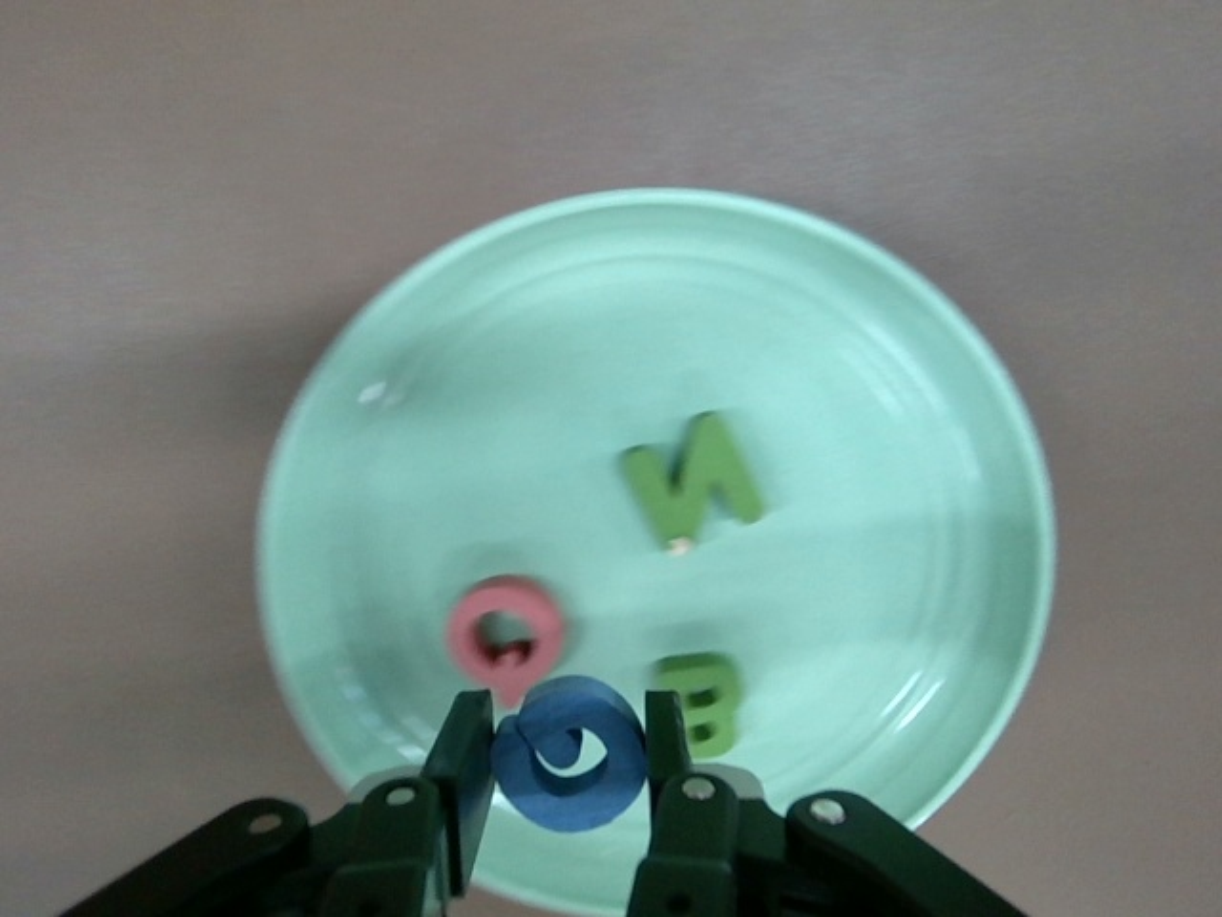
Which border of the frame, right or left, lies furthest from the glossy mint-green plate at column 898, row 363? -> left
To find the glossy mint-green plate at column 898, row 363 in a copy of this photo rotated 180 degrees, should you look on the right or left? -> left
